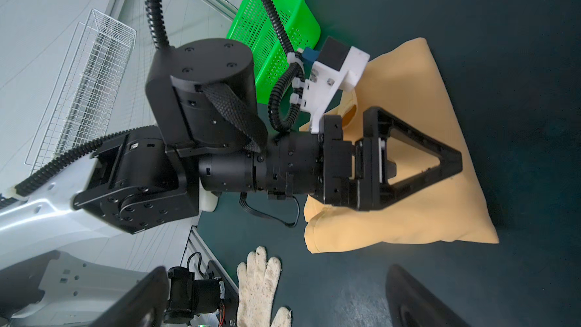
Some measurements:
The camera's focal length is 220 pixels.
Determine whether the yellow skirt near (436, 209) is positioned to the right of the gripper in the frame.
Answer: Yes.
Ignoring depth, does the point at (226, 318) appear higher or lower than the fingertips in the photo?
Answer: Lower.
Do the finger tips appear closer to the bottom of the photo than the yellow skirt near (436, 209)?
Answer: Yes.
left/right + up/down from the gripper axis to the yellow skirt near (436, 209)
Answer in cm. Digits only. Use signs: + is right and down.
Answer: 16.0, 5.6
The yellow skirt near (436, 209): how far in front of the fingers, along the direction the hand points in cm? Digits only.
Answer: 10.6
